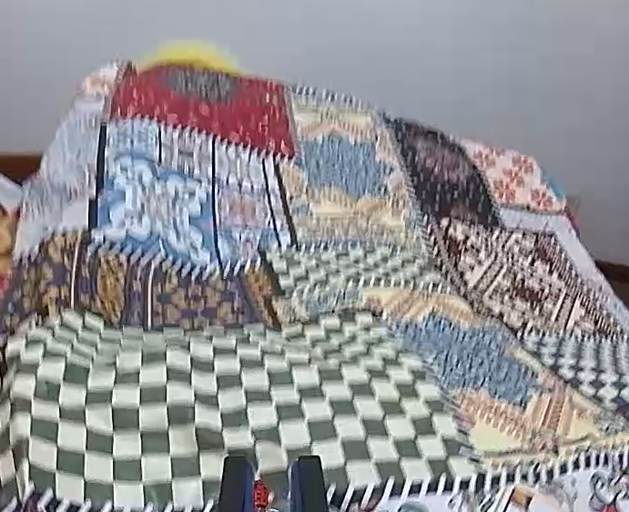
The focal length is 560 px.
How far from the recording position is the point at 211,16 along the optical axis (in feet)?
4.377

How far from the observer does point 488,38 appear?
4.795ft

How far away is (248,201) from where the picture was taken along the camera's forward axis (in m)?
0.622

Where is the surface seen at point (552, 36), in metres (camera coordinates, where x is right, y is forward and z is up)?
(0.708, 1.474, 0.668)

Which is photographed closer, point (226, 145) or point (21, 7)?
point (226, 145)

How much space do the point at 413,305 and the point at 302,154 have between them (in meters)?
0.320

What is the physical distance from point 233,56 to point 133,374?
1265mm

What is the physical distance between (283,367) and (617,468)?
0.226 meters

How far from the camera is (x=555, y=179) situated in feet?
5.723

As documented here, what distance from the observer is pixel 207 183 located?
60.9cm

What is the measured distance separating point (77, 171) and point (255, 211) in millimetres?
199

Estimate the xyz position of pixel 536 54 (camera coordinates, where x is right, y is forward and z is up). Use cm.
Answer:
(65.8, 150.1, 61.3)

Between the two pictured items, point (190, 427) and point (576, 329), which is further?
point (576, 329)

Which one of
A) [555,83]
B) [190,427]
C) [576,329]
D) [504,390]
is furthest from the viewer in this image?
[555,83]

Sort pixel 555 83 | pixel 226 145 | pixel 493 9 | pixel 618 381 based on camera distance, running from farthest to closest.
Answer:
pixel 555 83 > pixel 493 9 > pixel 226 145 > pixel 618 381

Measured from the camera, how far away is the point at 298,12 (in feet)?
4.472

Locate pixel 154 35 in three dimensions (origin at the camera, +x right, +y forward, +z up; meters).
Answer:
(-0.400, 1.333, 0.580)

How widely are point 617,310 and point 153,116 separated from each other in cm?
62.8

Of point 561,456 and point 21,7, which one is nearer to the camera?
point 561,456

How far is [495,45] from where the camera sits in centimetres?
147.3

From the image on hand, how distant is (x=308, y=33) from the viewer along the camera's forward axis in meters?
1.397

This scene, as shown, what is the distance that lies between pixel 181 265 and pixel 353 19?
3.639ft

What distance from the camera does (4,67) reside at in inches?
50.51
